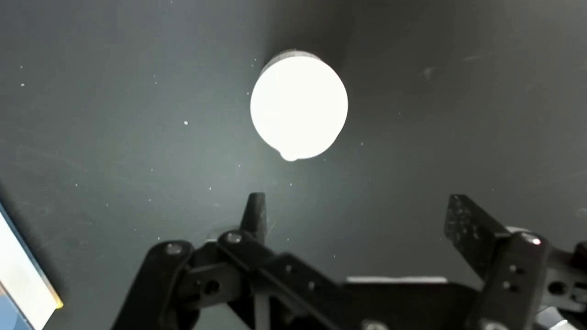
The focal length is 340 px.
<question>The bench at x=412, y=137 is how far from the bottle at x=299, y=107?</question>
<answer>0.134m</answer>
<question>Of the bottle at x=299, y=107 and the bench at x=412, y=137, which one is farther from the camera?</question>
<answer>the bench</answer>
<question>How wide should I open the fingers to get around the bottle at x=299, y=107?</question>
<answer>0.056m</answer>
